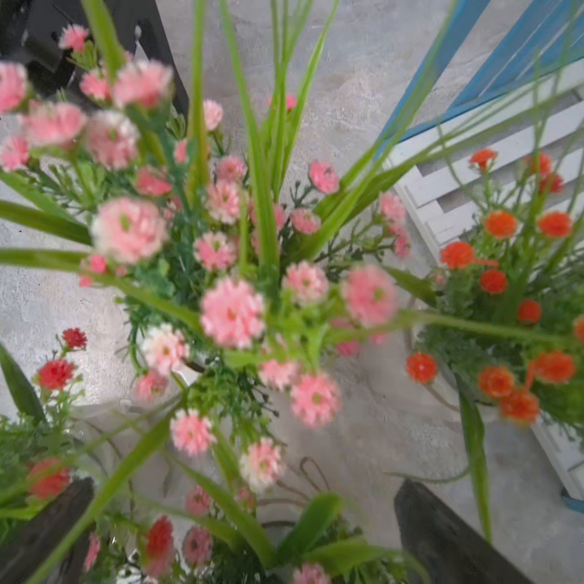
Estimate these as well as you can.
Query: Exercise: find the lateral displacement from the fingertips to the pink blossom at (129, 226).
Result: 0.7 inches to the left
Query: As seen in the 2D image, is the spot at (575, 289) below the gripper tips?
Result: no
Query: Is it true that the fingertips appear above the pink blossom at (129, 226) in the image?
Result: no
